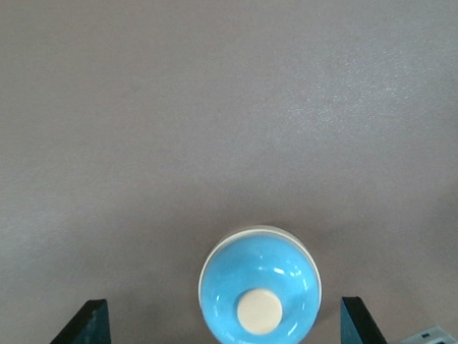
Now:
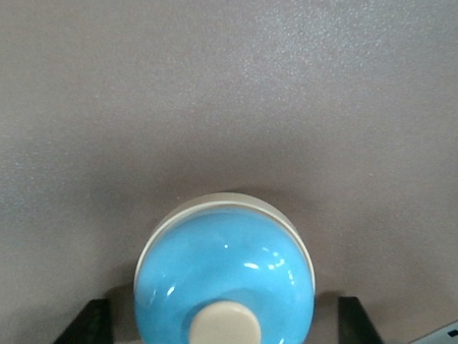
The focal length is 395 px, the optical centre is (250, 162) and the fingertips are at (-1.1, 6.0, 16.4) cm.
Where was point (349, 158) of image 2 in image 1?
[347, 204]
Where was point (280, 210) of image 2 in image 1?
[298, 238]
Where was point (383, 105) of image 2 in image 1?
[370, 168]
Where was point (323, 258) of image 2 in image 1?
[328, 274]
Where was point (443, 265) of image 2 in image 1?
[416, 283]
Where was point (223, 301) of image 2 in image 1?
[258, 289]
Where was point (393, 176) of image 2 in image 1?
[378, 218]
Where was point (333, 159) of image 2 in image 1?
[335, 204]
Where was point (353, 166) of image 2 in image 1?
[349, 210]
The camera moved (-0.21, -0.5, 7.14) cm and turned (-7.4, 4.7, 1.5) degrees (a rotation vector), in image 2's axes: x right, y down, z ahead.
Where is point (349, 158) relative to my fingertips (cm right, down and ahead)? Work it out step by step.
In image 1: (347, 204)
Lens distortion: small
Without the rotation = (347, 204) rotated by (7.4, -4.7, -1.5) degrees = (313, 150)
Shift in x = 313 - 349 = -36 px
Pixels from centre = 313 - 250 = 63 px
Depth = (focal length × move right - pixels from centre × move ahead) / shift = (395 × (-0.21) - 63 × 7.14) / (-36) = (-82.95 - 449.82) / (-36) = -532.77 / (-36) = 14.8 cm
Right of the camera = (x - centre x) × depth / focal length = (349 - 250) × 14.8 / 395 = 3.7 cm
Down from the camera = (y - centre y) × depth / focal length = (158 - 162) × 14.8 / 395 = -0.1 cm
From the fingertips = (right, down, depth) - fingertips = (3.7, -0.1, 14.8) - (-1.1, 6.0, 16.4) = (4.8, -6.1, -1.6) cm
Would closing now pinch that exact spot? no
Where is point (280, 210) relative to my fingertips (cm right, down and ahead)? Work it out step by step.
In image 1: (298, 238)
Lens distortion: small
Without the rotation = (298, 238) rotated by (7.4, -4.7, -1.5) degrees = (266, 185)
Shift in y = 185 - 210 = -25 px
Pixels from centre = 185 - 162 = 23 px
Depth = (focal length × move down - pixels from centre × move ahead) / shift = (395 × (-0.5) - 23 × 7.14) / (-25) = (-197.5 - 164.22) / (-25) = -361.72 / (-25) = 14.5 cm
Right of the camera = (x - centre x) × depth / focal length = (280 - 250) × 14.5 / 395 = 1.1 cm
Down from the camera = (y - centre y) × depth / focal length = (210 - 162) × 14.5 / 395 = 1.8 cm
From the fingertips = (right, down, depth) - fingertips = (1.1, 1.8, 14.5) - (-1.1, 6.0, 16.4) = (2.2, -4.2, -1.9) cm
Would closing now pinch that exact spot? no
